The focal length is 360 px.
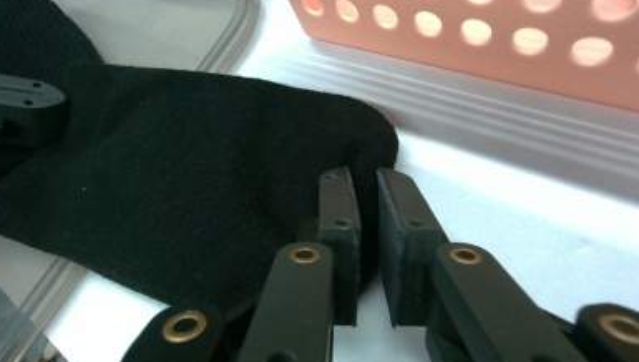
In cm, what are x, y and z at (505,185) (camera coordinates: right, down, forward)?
(5.6, 0.1, 10.6)

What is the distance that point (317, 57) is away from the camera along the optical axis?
15.0 centimetres

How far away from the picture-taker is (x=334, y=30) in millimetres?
138

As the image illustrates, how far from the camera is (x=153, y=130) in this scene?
0.419 ft

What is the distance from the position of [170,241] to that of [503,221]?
0.09 meters

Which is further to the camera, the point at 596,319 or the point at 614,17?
the point at 614,17

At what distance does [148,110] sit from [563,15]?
0.440ft

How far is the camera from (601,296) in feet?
0.29

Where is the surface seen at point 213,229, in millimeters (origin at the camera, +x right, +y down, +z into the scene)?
(-29, 13, 99)

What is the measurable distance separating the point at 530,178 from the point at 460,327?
0.07 metres

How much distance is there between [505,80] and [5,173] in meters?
0.19

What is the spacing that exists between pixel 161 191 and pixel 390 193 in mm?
70

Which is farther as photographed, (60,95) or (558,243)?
(60,95)

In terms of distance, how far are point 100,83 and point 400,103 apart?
12.4 cm

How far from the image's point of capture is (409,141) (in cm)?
12.1

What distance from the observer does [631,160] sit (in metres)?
0.10

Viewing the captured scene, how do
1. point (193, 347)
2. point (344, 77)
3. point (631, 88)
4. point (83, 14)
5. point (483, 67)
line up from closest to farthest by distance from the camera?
point (193, 347) < point (631, 88) < point (483, 67) < point (344, 77) < point (83, 14)

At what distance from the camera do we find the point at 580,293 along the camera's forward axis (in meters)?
0.09

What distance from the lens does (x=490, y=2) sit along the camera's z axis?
0.304ft

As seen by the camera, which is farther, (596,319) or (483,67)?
(483,67)

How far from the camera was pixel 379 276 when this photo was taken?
9.1cm

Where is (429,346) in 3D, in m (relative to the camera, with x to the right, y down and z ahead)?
(0.023, 0.034, 0.073)

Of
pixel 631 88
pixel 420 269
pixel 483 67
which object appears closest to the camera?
pixel 420 269
